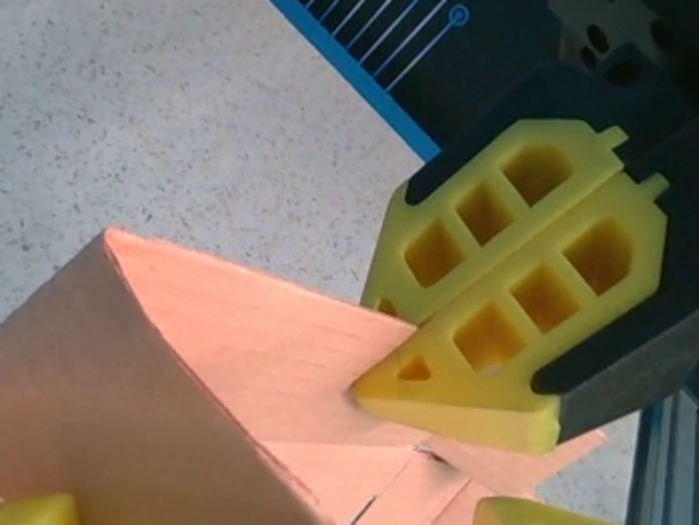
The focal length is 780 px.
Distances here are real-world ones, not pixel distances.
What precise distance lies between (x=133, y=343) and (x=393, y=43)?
67.7cm

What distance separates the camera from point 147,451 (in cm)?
8.4

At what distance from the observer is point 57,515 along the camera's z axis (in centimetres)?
8.3

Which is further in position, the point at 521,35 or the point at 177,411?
the point at 521,35

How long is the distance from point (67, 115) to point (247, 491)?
39.1 centimetres

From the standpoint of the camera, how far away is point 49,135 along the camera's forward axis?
1.335ft

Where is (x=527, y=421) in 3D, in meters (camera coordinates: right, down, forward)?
(0.030, 0.027, 0.135)

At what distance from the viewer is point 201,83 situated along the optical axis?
0.53 meters

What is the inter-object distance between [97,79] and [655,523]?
1.605 ft

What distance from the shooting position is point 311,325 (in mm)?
121

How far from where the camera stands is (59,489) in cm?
8.9

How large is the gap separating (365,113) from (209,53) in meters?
0.16

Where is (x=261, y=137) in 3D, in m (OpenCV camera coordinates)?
(-0.062, -0.088, 0.542)

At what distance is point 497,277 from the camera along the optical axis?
14.0 centimetres

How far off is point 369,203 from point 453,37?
20.8 centimetres

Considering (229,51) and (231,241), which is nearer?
(231,241)

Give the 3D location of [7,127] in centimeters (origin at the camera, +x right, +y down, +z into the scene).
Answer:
(-17.9, -7.1, 39.0)

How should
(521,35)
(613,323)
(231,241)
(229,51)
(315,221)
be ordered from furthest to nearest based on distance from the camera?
(521,35)
(229,51)
(315,221)
(231,241)
(613,323)

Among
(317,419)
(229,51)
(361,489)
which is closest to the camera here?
(317,419)

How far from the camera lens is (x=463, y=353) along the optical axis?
0.14 metres

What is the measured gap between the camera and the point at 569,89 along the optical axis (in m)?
0.14

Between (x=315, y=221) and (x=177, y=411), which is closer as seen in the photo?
(x=177, y=411)

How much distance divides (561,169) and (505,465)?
0.346 ft
